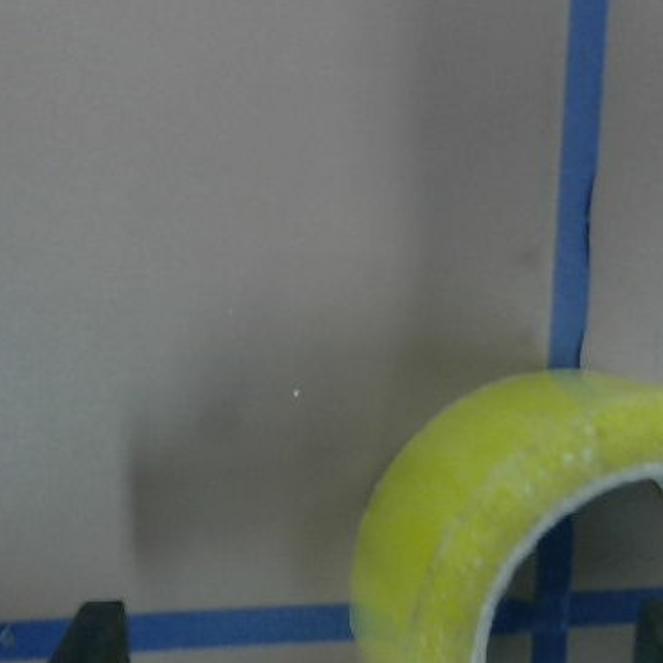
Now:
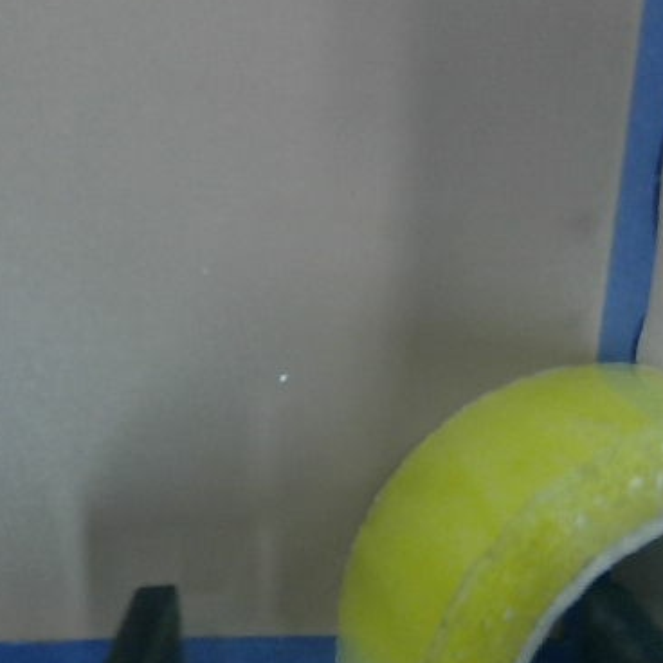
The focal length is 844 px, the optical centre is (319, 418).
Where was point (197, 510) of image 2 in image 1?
[231, 504]
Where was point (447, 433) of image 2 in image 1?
[429, 432]
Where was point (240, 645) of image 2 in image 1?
[271, 614]
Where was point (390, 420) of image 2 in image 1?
[382, 424]
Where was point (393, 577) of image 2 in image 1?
[390, 546]
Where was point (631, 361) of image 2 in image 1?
[575, 366]
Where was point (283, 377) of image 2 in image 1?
[296, 392]
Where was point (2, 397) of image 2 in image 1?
[74, 420]
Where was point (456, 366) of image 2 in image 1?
[434, 378]
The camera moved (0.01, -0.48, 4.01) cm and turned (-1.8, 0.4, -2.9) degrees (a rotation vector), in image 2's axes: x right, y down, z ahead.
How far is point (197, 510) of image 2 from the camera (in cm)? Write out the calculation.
Same point in image 1: (231, 504)
Lens distortion: small
Corrected for the turn = (231, 504) rotated by (1.8, -0.4, 2.9) degrees = (222, 473)
Parallax in y = 473 - 510 = -37 px
Pixels from centre = 473 - 418 = 55 px
Depth = (focal length * move down - pixels from centre * move ahead) / parallax = (844 * (-0.48) - 55 * 4.01) / (-37) = (-405.12 - 220.55) / (-37) = -625.67 / (-37) = 16.9 cm
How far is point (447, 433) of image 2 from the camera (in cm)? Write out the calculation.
Same point in image 1: (429, 432)
Lens distortion: small
Corrected for the turn = (429, 432) rotated by (1.8, -0.4, 2.9) degrees = (423, 411)
Parallax in x = 423 - 447 = -24 px
Pixels from centre = 423 - 319 = 104 px
Depth = (focal length * move right - pixels from centre * move ahead) / parallax = (844 * 0.01 - 104 * 4.01) / (-24) = (8.44 - 417.04) / (-24) = -408.6 / (-24) = 17.0 cm
